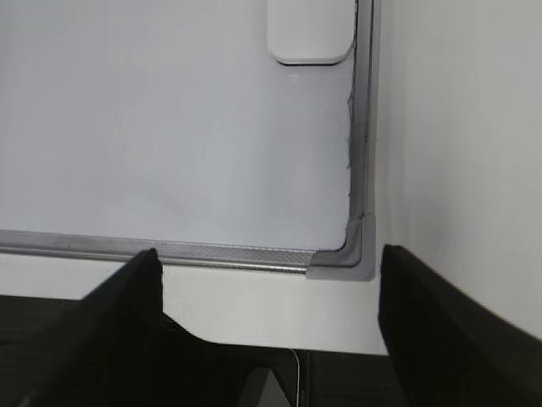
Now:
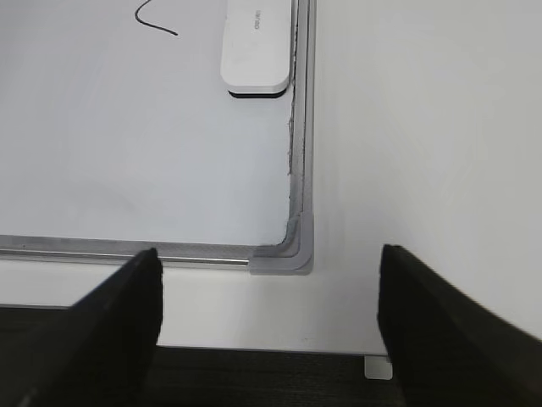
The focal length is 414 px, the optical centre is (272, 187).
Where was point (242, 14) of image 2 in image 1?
out of view
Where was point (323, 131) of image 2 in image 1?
[388, 109]
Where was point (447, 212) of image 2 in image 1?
[526, 213]
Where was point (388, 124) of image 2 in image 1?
[467, 99]
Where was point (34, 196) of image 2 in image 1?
[70, 187]
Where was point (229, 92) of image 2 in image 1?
[279, 62]
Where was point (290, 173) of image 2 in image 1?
[349, 166]
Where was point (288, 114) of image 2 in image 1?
[348, 88]
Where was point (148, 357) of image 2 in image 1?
on the gripper
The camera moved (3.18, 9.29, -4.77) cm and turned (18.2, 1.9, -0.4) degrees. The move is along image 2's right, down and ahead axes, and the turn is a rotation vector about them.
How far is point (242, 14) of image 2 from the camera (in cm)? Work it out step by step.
Match in image 1: out of view, so can't triangulate
Estimated depth: about 39.3 cm
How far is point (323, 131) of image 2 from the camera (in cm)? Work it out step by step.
Match in image 1: (388, 109)
Lens distortion: small
Corrected for the turn = (388, 109) rotated by (-18.2, -1.9, 0.4) degrees = (372, 243)
Disparity in y = 243 - 131 = 112 px
Pixels from centre = 243 - 187 = 56 px
Depth = (focal length * move down - pixels from centre * move ahead) / disparity = (414 * 9.29 - 56 * (-4.77)) / 112 = (3846.06 - (-267.12)) / 112 = 4113.18 / 112 = 36.7 cm
